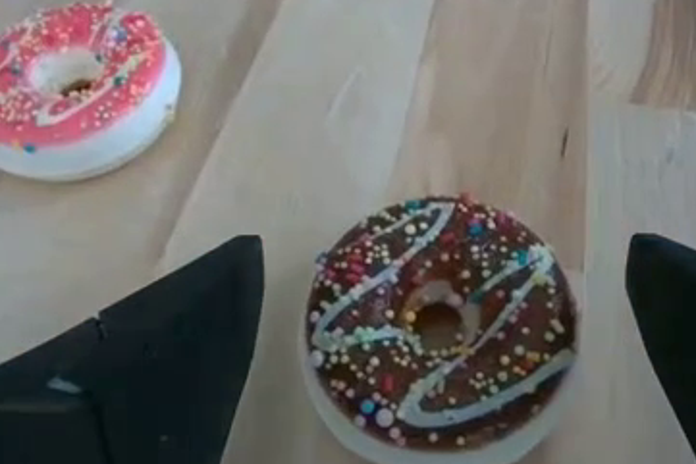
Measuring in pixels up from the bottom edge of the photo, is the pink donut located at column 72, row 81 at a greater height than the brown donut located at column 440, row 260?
yes
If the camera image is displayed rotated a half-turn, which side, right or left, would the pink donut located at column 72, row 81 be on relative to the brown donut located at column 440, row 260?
right
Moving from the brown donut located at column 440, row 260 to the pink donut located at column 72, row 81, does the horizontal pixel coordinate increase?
no
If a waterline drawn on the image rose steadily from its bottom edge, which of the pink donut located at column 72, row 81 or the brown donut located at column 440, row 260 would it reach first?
the brown donut
